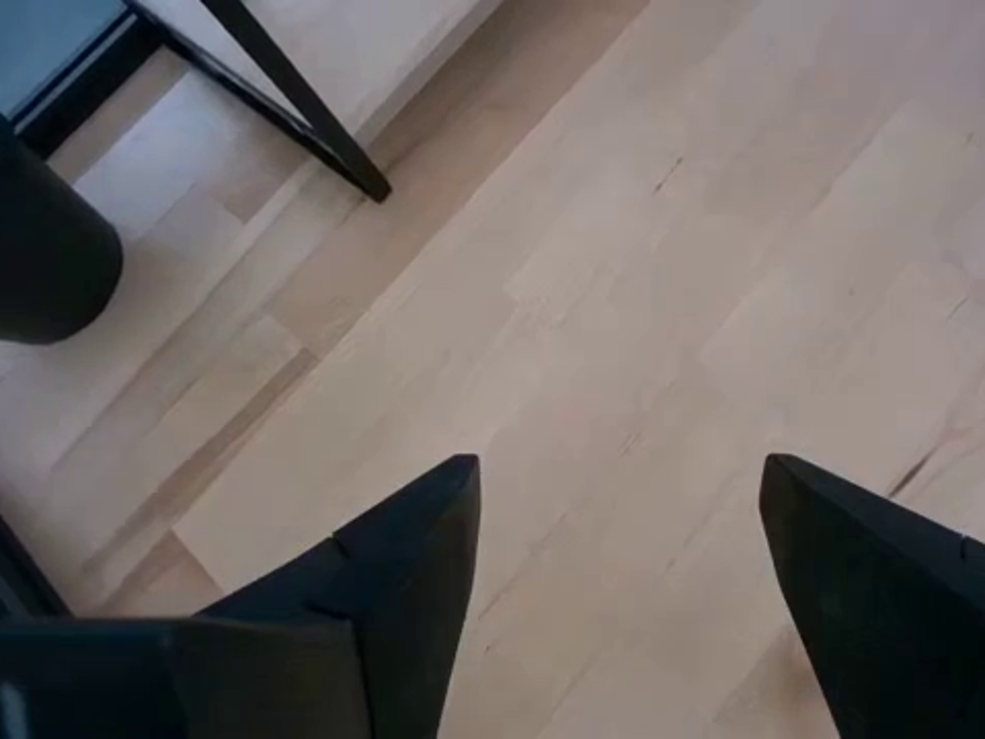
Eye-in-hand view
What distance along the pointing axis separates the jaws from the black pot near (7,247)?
approx. 201 mm
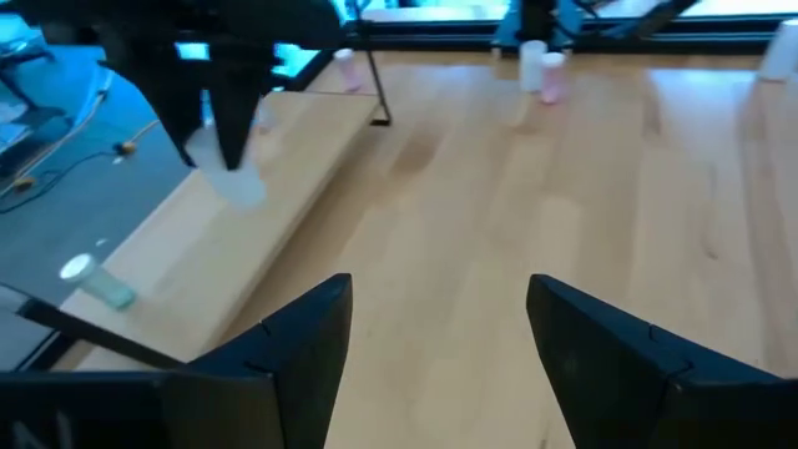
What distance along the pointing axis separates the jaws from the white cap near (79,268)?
approx. 224 mm
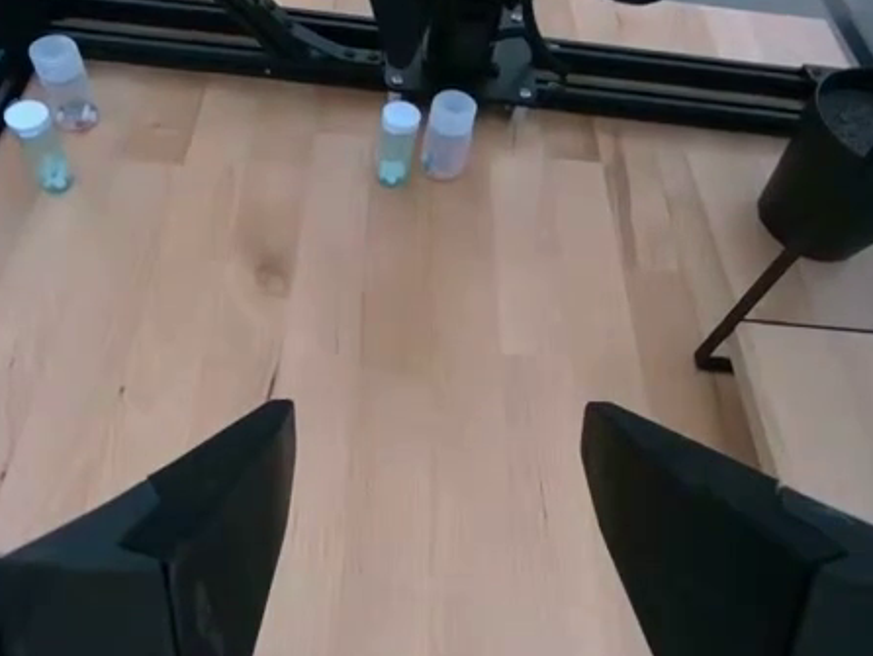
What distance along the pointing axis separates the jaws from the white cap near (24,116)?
approx. 340 mm
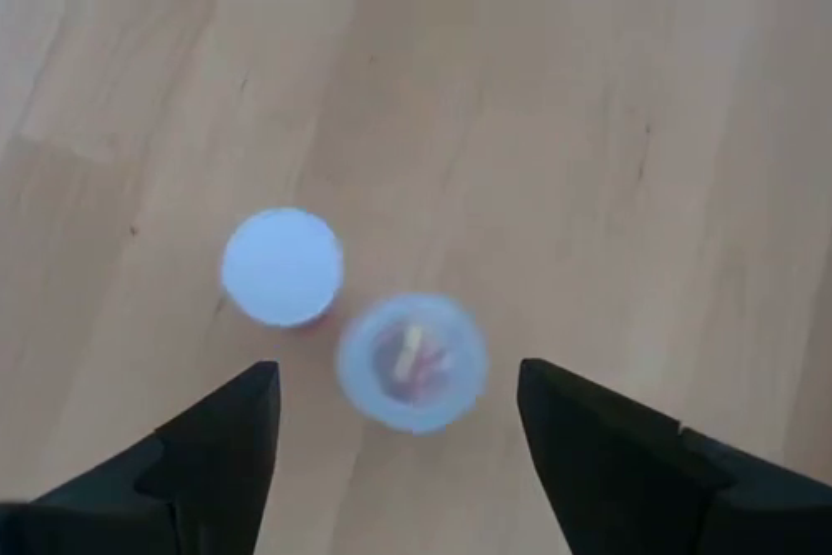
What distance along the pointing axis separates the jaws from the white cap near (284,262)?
approx. 18 mm
